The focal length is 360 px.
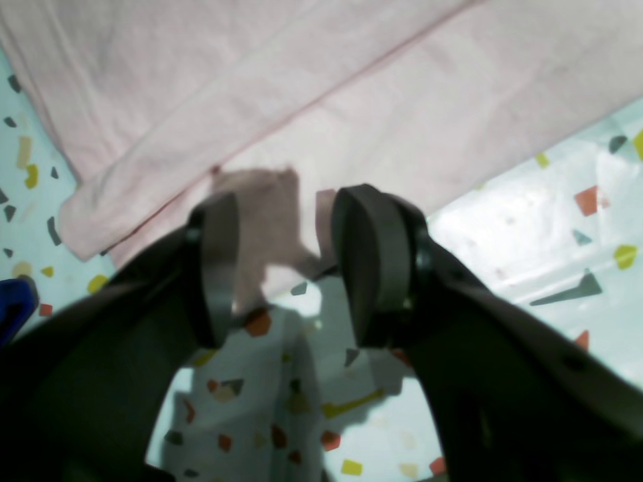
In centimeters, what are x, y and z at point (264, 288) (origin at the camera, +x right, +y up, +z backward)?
(-2.4, -2.0, -15.2)

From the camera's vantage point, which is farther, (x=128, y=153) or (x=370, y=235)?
(x=128, y=153)

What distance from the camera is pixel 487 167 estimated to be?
133mm

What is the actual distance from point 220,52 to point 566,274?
0.529ft

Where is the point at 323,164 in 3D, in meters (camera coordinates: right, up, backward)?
(0.000, 0.030, -0.145)

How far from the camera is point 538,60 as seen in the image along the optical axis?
0.418 ft

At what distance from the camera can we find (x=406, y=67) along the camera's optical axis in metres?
0.137

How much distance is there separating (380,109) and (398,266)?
81mm

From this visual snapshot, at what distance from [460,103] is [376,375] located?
0.358 ft

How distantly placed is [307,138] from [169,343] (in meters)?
0.095

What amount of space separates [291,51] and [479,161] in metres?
0.084

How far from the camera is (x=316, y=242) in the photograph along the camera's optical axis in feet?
0.484

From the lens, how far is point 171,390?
0.557 feet

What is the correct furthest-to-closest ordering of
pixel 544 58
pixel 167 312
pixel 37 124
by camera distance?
1. pixel 37 124
2. pixel 544 58
3. pixel 167 312

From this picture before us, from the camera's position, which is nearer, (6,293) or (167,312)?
(167,312)

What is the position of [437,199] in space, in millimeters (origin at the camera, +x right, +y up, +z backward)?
(42, 15, -136)

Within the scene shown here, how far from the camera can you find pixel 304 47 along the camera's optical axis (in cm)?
14.5

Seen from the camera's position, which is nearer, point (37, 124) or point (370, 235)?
point (370, 235)

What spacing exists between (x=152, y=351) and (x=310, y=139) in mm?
100

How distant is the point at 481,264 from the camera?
13.9 cm

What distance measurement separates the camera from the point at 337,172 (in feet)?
0.474

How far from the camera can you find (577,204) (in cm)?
13.1

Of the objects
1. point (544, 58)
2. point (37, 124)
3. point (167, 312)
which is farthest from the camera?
point (37, 124)
